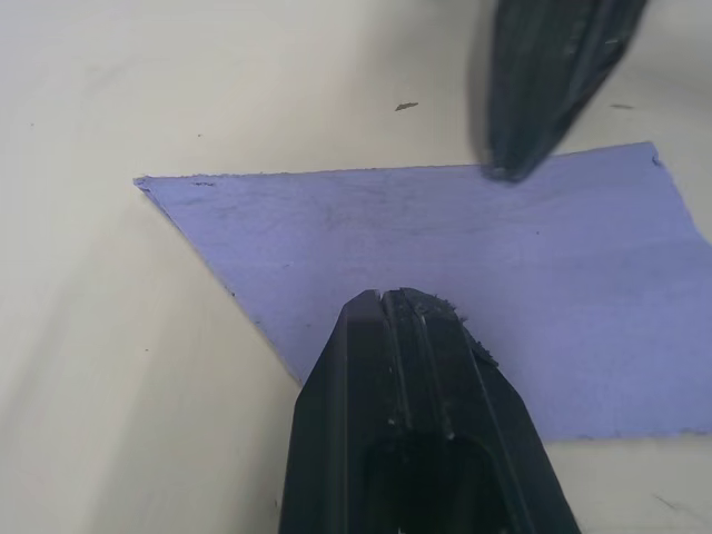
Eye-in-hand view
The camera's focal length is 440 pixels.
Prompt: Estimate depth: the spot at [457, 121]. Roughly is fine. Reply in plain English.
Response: Looking through the camera, the spot at [457, 121] is about 121 mm away.

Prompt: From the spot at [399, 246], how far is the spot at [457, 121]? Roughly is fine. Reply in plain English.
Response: Straight-line distance, the spot at [399, 246] to the spot at [457, 121]: 42 mm.

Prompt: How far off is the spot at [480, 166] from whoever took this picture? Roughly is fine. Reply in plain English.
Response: Seen from the camera, the spot at [480, 166] lies at a depth of 114 mm.

